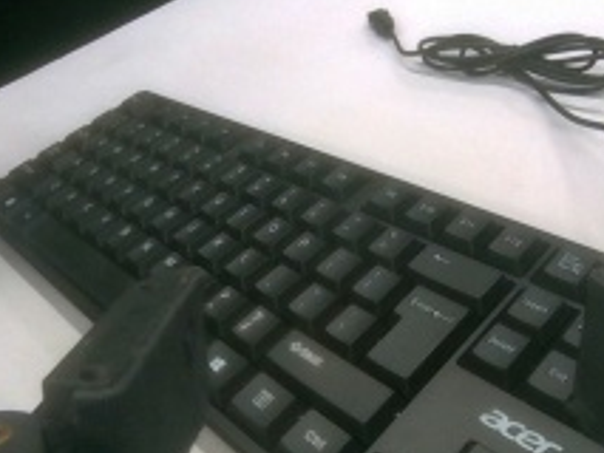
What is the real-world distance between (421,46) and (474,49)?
34 millimetres

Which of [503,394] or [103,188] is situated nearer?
[503,394]

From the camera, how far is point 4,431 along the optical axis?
0.213 feet

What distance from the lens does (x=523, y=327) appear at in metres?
0.182

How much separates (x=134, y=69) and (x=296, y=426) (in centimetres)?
37.2

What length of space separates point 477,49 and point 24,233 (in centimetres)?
26.4

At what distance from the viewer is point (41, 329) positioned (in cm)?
27.0

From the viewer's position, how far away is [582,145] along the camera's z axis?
27.8 cm

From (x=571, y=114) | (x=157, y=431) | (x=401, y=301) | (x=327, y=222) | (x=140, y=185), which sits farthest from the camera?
(x=140, y=185)

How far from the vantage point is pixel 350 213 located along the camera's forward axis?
0.253 meters

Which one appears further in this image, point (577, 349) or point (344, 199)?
point (344, 199)

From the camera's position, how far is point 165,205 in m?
0.295

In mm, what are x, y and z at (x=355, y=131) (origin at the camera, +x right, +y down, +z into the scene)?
(30, -51, 334)

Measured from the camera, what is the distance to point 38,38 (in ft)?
1.924

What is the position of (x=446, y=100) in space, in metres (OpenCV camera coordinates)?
(0.079, -0.069, 0.338)

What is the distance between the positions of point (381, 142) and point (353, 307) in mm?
134

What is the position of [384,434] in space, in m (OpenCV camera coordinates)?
(0.023, 0.059, 0.170)

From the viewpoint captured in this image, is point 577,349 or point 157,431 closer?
point 157,431

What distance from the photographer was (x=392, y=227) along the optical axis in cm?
23.7

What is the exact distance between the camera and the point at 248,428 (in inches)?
7.25

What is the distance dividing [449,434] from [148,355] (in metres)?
0.115

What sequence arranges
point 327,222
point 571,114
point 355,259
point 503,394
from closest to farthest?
point 503,394 < point 355,259 < point 327,222 < point 571,114

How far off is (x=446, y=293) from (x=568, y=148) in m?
0.121
